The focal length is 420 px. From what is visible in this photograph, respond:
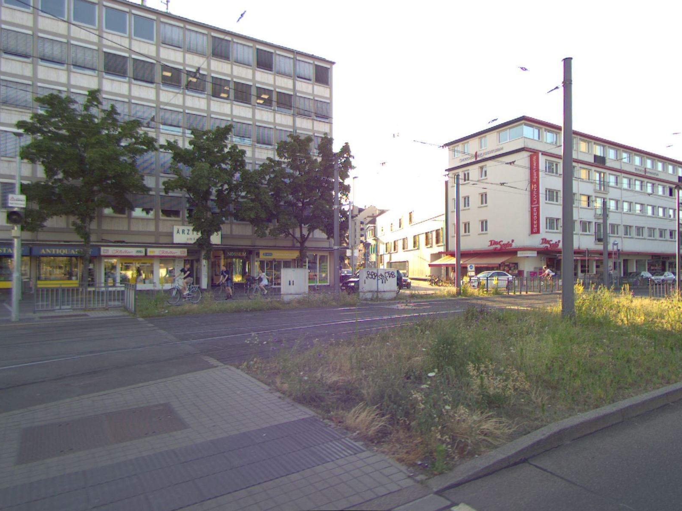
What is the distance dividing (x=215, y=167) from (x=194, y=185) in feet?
5.63

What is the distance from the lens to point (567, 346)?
7061 mm

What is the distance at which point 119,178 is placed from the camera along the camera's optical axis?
78.4 feet

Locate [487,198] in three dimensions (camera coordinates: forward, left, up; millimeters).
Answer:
(44205, -15499, 5802)

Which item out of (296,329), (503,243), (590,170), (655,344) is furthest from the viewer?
(590,170)

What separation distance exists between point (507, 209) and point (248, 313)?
34905mm

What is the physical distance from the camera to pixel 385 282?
816 inches

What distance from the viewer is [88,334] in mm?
9722

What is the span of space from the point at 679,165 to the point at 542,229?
33299 millimetres

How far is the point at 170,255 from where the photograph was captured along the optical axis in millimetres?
31288

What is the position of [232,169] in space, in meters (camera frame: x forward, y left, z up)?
(28.60, 7.36, 5.57)

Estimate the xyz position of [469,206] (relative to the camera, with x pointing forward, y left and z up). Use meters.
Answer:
(46.23, -14.25, 5.17)

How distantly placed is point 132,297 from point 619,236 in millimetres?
54070

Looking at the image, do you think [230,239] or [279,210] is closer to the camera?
[279,210]

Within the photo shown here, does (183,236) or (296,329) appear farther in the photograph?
(183,236)

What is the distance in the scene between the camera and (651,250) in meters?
52.8

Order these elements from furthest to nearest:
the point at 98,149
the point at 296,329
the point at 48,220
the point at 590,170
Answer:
the point at 590,170
the point at 48,220
the point at 98,149
the point at 296,329

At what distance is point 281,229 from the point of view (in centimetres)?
3009

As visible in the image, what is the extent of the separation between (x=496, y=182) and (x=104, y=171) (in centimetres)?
3537

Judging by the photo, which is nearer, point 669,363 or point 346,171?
point 669,363

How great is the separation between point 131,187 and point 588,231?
45.6 meters

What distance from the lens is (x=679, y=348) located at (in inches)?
272

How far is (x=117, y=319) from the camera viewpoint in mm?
12390
